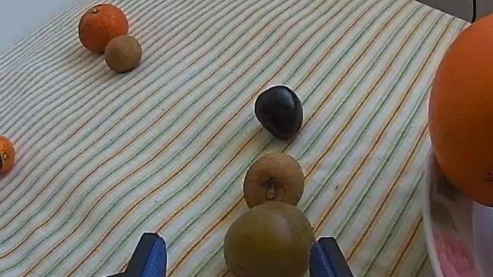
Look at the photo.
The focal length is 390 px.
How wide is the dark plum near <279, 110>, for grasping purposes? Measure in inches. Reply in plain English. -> The span of the dark plum near <279, 110> from edge to edge is 1.0 in.
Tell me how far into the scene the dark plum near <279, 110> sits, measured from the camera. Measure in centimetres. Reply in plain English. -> The range from the camera to the dark plum near <279, 110> is 18.2 cm.
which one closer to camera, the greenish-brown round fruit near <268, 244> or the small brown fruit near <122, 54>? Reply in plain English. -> Looking at the greenish-brown round fruit near <268, 244> and the small brown fruit near <122, 54>, what sits nearer the lens is the greenish-brown round fruit.
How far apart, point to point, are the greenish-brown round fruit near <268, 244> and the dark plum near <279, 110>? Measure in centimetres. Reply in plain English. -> A string stretched from the greenish-brown round fruit near <268, 244> to the dark plum near <279, 110> would measure 7.4 cm.
